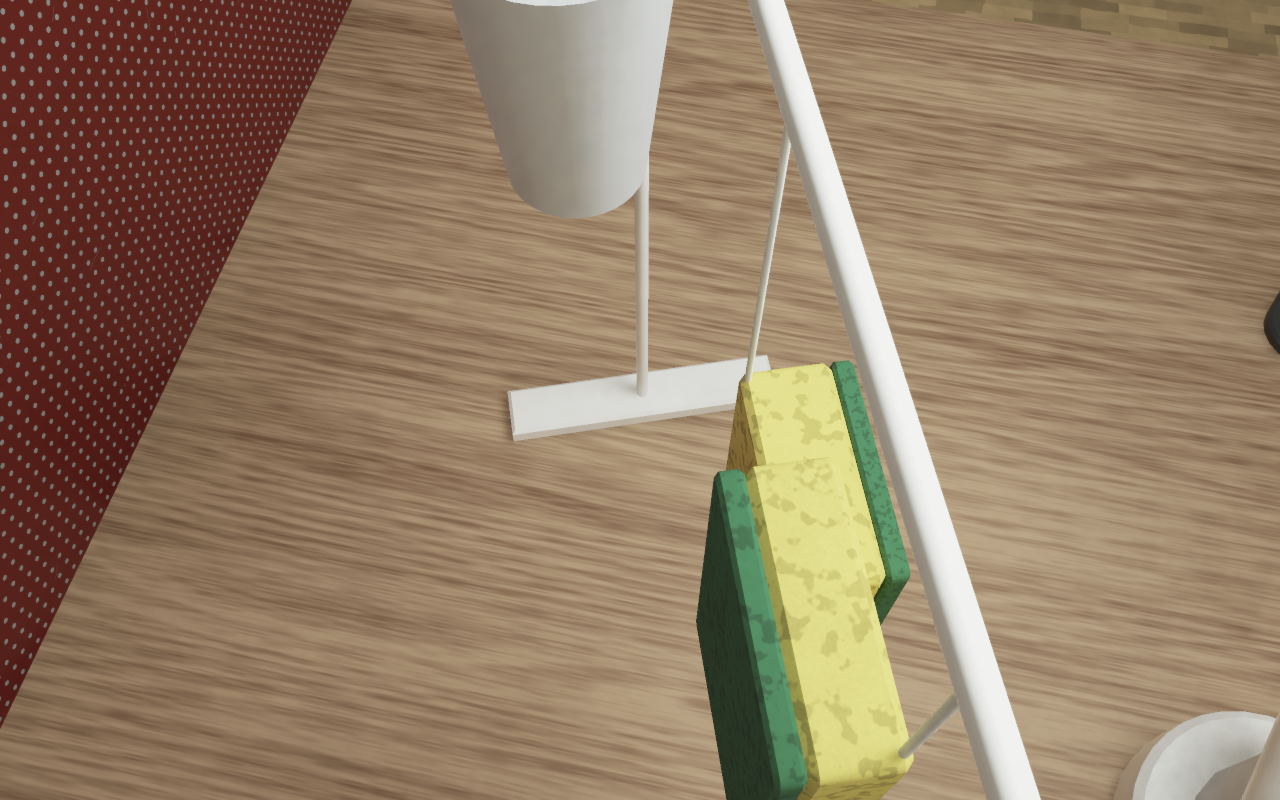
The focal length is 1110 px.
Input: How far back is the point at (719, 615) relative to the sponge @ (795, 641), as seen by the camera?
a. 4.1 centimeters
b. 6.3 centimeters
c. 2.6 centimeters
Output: a
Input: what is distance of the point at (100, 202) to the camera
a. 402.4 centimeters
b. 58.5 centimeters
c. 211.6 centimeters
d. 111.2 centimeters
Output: b
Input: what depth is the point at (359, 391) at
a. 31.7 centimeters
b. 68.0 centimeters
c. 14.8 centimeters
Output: b
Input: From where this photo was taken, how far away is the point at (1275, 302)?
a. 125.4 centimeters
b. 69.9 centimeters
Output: b
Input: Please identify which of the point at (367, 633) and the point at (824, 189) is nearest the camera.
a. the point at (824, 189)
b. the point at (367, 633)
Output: a
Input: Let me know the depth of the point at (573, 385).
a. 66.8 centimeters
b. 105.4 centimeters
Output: a
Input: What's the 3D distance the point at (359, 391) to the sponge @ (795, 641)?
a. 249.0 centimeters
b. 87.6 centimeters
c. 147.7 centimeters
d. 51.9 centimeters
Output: d
